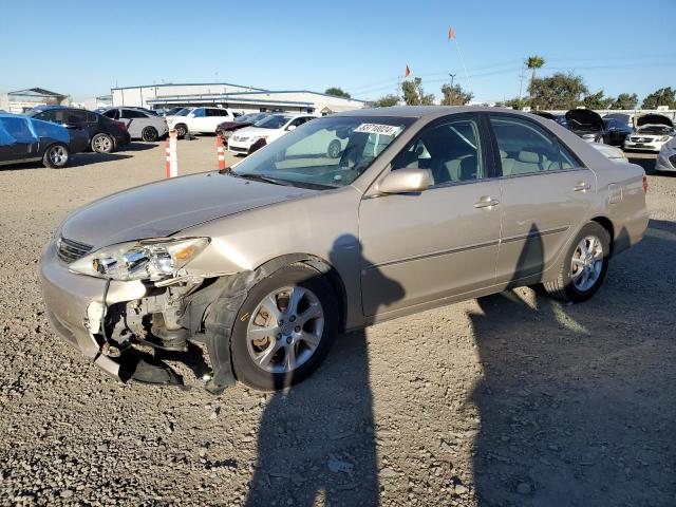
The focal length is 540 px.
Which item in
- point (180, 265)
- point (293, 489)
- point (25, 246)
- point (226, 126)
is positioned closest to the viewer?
point (293, 489)

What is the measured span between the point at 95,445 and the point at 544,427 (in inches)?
90.5

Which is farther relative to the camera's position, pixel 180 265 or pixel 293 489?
pixel 180 265

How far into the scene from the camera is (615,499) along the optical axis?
235 cm

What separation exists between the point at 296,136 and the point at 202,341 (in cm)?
204

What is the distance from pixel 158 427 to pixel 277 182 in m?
1.71

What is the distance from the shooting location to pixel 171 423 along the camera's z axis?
286cm

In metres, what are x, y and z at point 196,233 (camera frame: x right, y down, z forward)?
(-0.74, -0.10, 2.85)

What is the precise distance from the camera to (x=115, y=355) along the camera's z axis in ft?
9.70

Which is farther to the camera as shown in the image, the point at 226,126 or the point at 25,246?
the point at 226,126

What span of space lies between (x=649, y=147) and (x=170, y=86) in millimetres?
67111

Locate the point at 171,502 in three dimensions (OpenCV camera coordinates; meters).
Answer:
(-0.70, 1.05, 2.29)

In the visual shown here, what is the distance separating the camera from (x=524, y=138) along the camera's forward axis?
4348 mm

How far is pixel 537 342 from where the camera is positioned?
12.9 feet

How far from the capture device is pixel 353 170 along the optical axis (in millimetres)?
3549

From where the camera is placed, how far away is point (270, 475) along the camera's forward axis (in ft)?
8.09

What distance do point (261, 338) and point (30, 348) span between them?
172 cm

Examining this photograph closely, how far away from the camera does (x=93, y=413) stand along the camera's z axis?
2.92 metres

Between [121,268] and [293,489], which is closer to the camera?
[293,489]

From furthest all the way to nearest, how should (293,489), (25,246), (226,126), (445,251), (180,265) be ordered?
1. (226,126)
2. (25,246)
3. (445,251)
4. (180,265)
5. (293,489)

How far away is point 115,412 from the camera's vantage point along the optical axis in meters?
2.94

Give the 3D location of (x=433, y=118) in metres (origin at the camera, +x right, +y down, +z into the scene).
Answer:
(0.68, -0.96, 3.83)

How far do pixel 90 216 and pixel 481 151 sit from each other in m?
2.72
